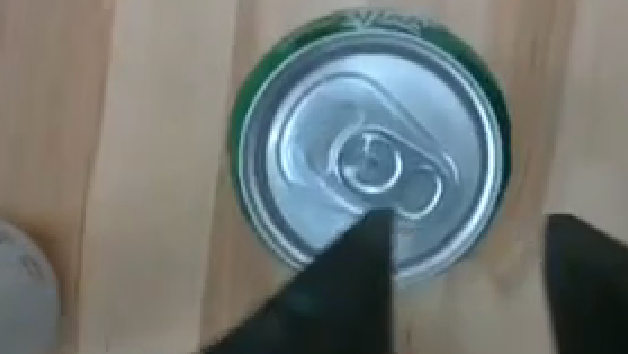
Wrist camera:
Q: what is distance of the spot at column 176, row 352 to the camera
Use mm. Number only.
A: 287
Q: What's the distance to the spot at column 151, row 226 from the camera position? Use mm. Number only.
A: 280
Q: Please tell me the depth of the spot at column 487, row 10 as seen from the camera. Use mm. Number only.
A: 261
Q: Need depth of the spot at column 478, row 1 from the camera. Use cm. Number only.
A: 26.1
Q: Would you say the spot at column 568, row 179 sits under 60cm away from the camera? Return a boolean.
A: true
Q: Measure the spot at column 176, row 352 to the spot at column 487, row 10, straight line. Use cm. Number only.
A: 17.3
